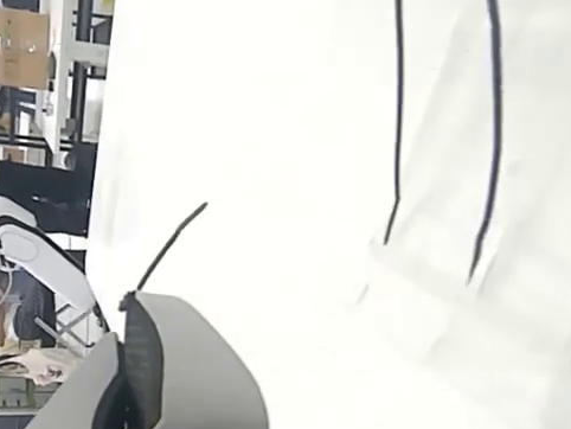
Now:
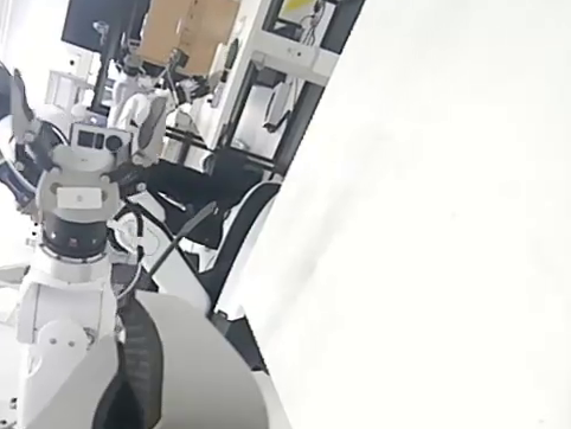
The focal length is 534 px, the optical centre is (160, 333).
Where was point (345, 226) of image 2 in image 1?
[132, 208]
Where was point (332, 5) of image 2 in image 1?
out of view
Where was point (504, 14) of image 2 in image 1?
[168, 59]
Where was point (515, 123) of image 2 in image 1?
[182, 130]
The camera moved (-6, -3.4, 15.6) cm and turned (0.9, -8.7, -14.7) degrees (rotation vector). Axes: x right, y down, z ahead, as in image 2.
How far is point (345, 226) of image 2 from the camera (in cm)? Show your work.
Same point in image 1: (132, 208)
Lens distortion: small
Without the rotation = (132, 208) rotated by (-0.9, 8.7, 14.7) degrees = (244, 223)
Disparity in x = 244 - 345 = -101 px
Pixels from centre = 244 - 160 = 84 px
Depth = (focal length · move right - pixels from centre · move ahead) / disparity = (534 · (-6) - 84 · 15.6) / (-101) = (-3204 - 1310.4) / (-101) = -4514.4 / (-101) = 44.7 cm
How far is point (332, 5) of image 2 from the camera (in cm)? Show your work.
Same point in image 1: out of view, so can't triangulate
Depth ≈ 235.3 cm
